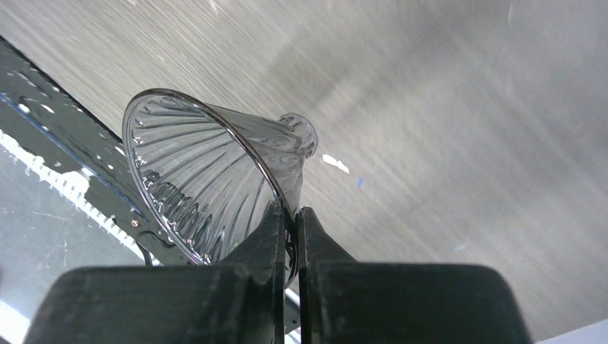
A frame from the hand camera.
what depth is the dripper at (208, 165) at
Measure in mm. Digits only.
180
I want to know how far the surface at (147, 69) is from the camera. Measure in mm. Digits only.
291
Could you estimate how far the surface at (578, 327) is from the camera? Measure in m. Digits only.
0.303
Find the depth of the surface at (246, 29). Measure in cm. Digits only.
25.6
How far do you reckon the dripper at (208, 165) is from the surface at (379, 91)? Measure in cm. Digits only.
15.2
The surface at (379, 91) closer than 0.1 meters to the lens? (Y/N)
N
